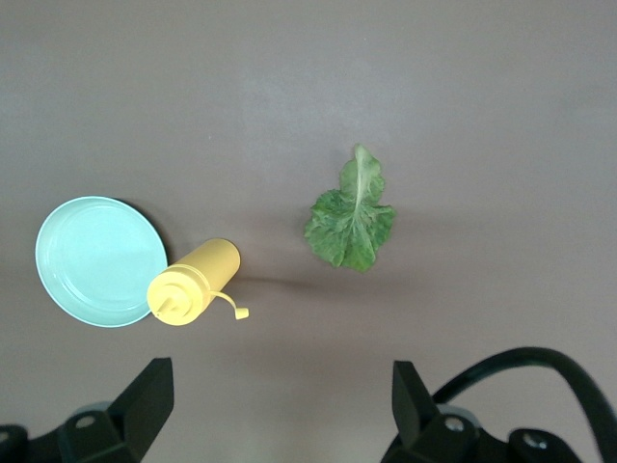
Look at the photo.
How far to go forward till I'm level with the green lettuce leaf? Report lengths in centimetres. Answer in a sentence. The forward distance from the fingertips along the tool axis to the green lettuce leaf is 36.0 cm.
Which way is the yellow mustard bottle from the fingertips, left or right, and how far? Report lengths in centimetres. Answer in a sentence. The off-center distance of the yellow mustard bottle from the gripper centerline is 11.1 cm left.
Measure the sideways offset of the green lettuce leaf from the jaws. Report lengths in centimetres. Answer in a sentence. Lining my fingers up with the green lettuce leaf takes a sideways move of 7.0 cm right.
Is the yellow mustard bottle still farther away than 12 cm along the line the tool tip is pointing? Answer yes or no. Yes
